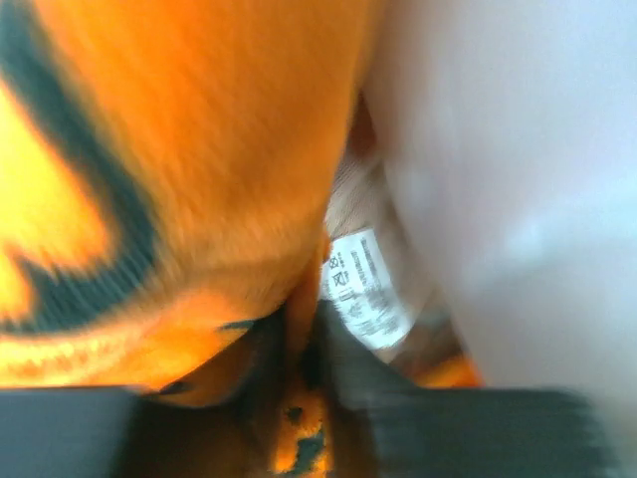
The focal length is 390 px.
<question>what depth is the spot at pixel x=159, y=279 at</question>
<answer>9.7 centimeters</answer>
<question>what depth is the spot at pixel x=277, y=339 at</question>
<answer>10.9 centimeters</answer>
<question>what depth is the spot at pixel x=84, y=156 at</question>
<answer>8.1 centimeters</answer>
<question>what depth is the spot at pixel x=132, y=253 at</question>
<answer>9.1 centimeters</answer>
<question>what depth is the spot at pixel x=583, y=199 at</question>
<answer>15.7 centimeters</answer>
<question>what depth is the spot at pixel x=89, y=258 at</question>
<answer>8.8 centimeters</answer>
